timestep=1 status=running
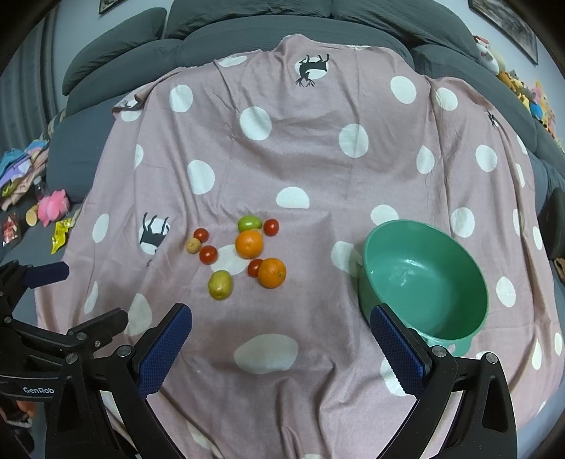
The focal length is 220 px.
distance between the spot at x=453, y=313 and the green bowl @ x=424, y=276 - 9.0 centimetres
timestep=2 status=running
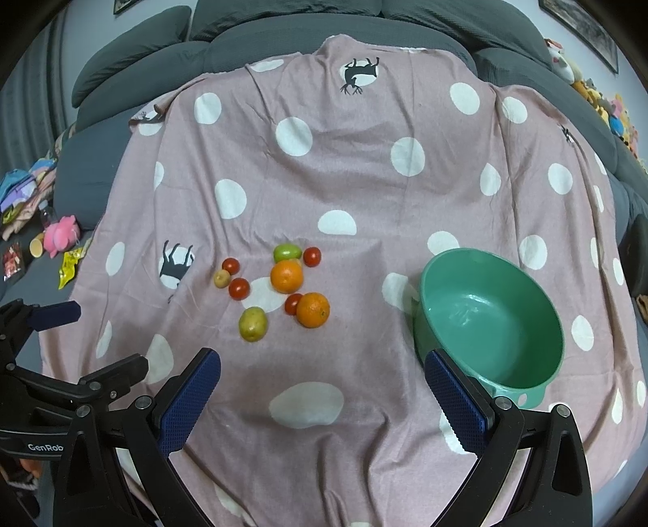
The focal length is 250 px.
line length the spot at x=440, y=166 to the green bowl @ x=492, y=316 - 27.5 centimetres
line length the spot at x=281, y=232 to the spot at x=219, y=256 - 11.1 centimetres
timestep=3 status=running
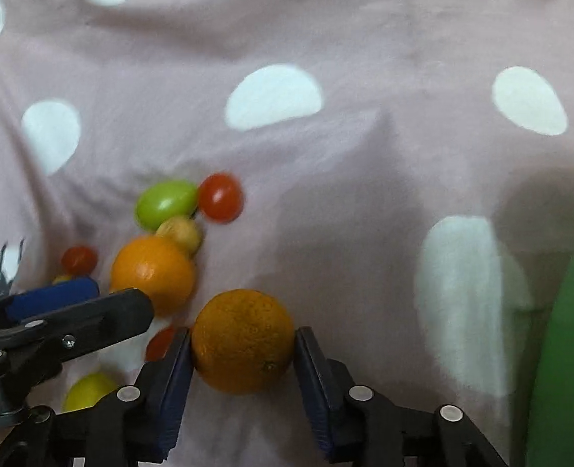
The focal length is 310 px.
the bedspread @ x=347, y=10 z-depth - 17.8 centimetres
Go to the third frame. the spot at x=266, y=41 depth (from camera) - 19.7 centimetres
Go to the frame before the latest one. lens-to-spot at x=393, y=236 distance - 42.9 centimetres
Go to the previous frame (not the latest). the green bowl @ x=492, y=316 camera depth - 29.9 centimetres
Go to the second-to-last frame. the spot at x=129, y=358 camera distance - 11.0 centimetres
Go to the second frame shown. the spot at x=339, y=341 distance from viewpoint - 28.4 centimetres
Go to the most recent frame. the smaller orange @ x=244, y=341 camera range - 9.8 centimetres
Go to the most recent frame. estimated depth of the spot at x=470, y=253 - 10.0 centimetres
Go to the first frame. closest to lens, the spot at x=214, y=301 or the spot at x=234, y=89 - The spot at x=214, y=301
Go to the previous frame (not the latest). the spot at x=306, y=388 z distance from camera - 23.4 centimetres
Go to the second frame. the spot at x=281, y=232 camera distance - 39.4 centimetres
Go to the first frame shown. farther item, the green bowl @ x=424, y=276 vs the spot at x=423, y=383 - The green bowl @ x=424, y=276
